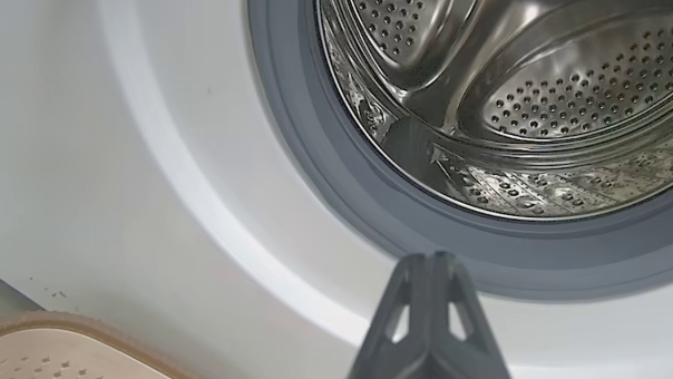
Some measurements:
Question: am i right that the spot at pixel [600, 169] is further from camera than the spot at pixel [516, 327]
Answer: yes

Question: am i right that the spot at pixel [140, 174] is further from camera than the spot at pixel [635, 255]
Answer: yes

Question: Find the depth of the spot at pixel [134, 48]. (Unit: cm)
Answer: The estimated depth of the spot at pixel [134, 48] from the camera is 37.0 cm.

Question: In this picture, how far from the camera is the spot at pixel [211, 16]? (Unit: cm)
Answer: The camera is separated from the spot at pixel [211, 16] by 34.8 cm.

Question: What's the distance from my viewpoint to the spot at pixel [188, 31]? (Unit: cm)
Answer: The estimated depth of the spot at pixel [188, 31] from the camera is 35.9 cm.

